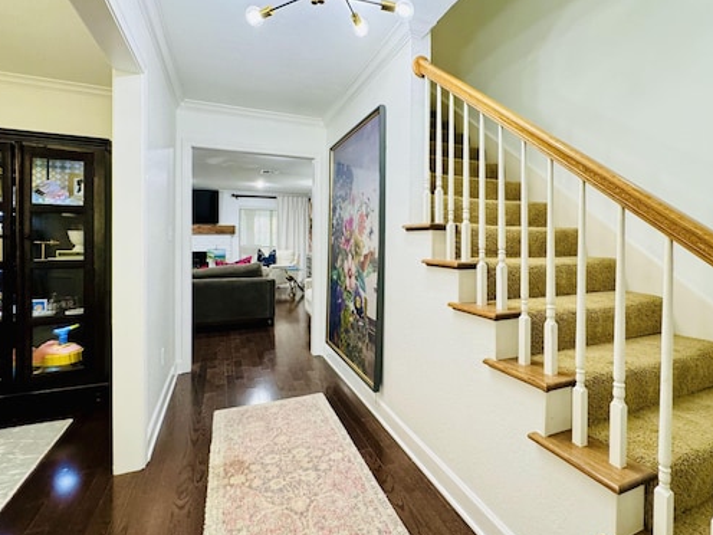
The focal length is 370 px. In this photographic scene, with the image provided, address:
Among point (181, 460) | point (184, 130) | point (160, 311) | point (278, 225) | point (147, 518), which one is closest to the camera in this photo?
point (147, 518)

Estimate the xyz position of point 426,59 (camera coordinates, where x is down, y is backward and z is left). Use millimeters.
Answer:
(-1173, -1964, -400)

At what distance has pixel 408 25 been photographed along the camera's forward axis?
6.51 feet

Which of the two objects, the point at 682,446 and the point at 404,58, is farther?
the point at 404,58

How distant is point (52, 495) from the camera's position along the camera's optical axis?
198 cm

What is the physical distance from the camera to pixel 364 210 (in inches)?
107

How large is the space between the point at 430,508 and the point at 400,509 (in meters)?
0.14

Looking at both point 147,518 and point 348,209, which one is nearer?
point 147,518

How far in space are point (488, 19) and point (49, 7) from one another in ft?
9.47

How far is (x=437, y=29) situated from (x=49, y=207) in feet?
11.1

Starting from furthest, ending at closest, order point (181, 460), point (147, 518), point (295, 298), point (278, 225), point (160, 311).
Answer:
point (278, 225)
point (295, 298)
point (160, 311)
point (181, 460)
point (147, 518)

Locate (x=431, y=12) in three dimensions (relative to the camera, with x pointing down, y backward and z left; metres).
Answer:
(-1.44, -1.94, -0.43)

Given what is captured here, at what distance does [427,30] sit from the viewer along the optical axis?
2035mm

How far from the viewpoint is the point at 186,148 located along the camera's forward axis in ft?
11.2

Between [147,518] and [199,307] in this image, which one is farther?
[199,307]

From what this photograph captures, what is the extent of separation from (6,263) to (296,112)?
7.93ft

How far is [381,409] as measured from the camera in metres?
2.55

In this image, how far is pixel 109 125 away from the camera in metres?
2.98

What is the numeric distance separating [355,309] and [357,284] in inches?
8.4

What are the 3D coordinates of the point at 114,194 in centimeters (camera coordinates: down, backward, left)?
(-38, -198, 121)

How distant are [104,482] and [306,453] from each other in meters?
0.99

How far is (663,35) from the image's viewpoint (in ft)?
5.54

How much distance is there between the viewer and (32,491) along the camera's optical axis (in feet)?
6.60
